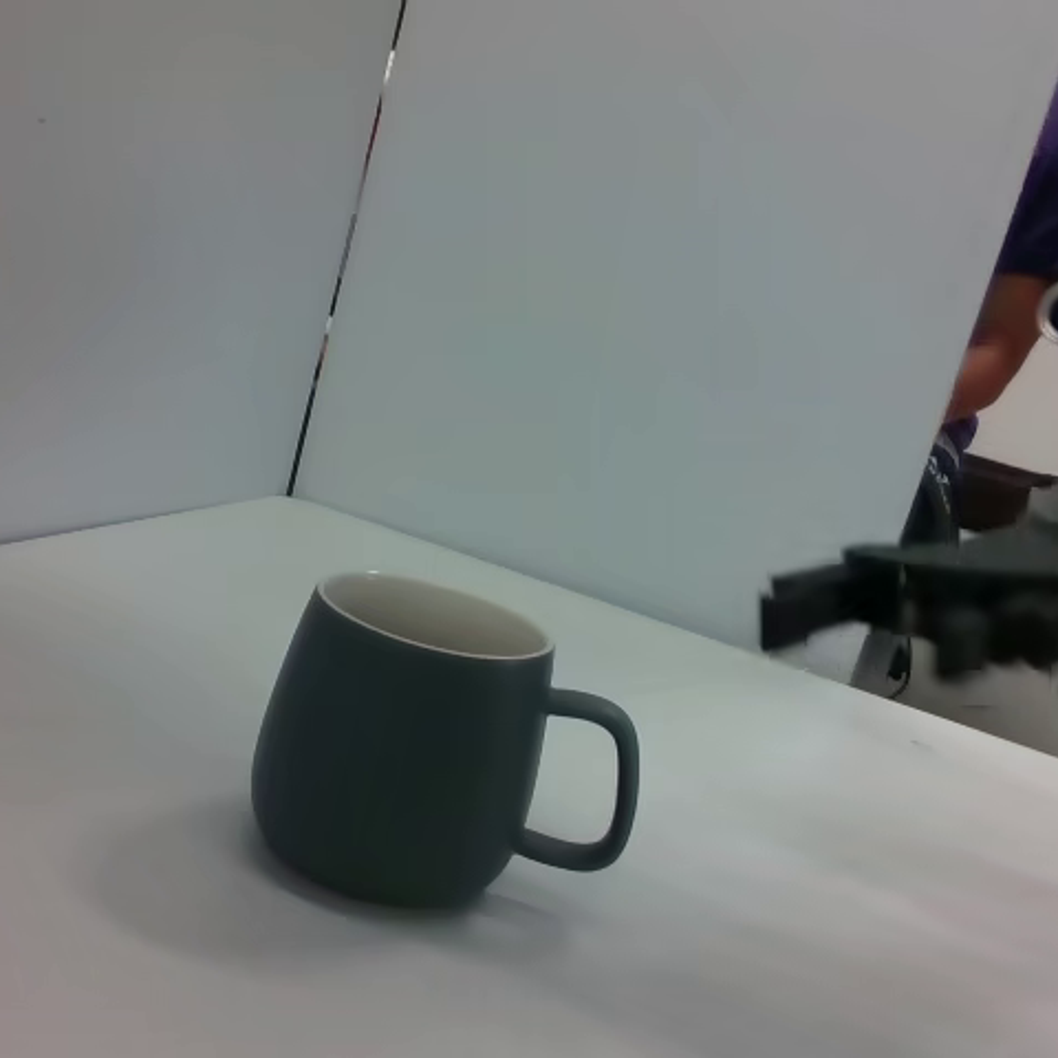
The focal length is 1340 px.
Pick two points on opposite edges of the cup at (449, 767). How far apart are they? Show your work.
Real size ≈ 10.9 cm
Edges: (411, 906), (494, 604)
Apparent size = √((494 - 411)² + (906 - 604)²) = 313 px
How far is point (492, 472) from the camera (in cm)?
94.0
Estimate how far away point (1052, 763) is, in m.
0.779
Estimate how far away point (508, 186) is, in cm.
90.7
